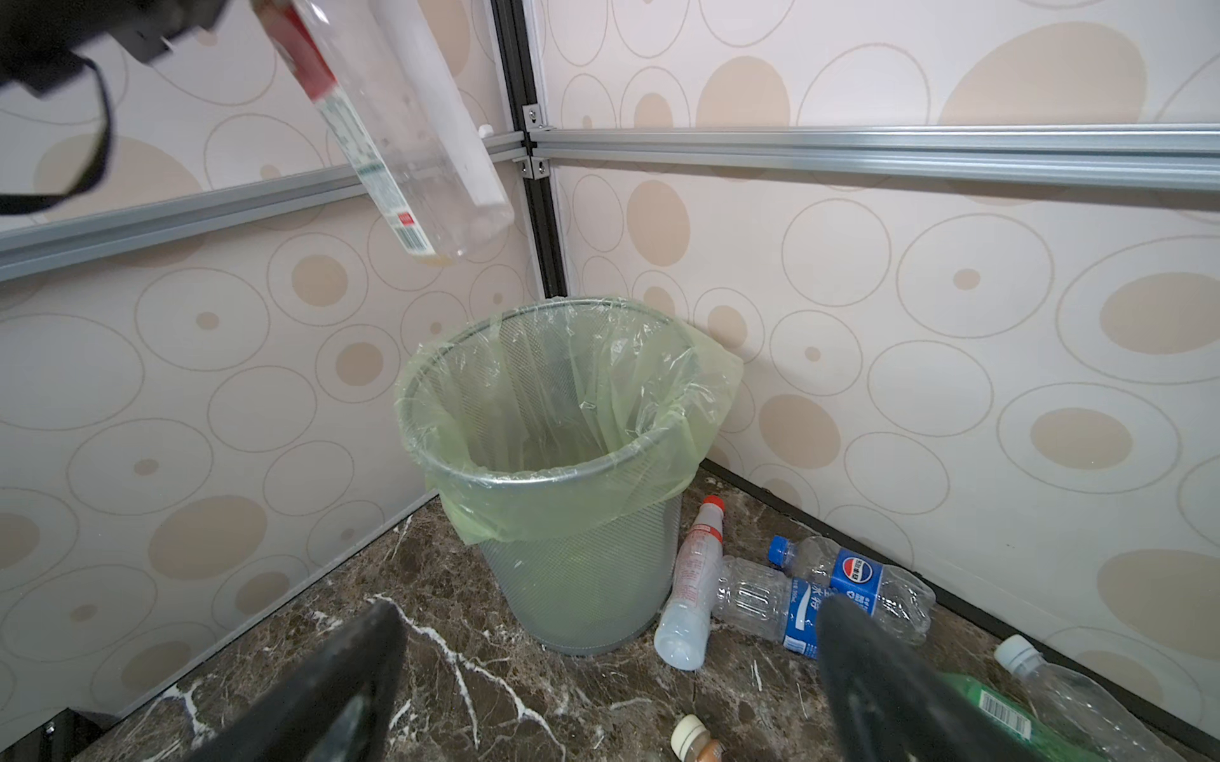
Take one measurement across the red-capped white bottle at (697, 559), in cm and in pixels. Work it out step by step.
Actual span ≈ 20.0 cm
Edges: (675, 666), (711, 496)
Span in the image = sqrt((711 - 675)^2 + (666 - 496)^2) = 174 px
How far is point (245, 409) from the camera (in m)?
0.50
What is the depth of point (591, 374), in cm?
51.8
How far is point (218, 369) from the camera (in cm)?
46.9
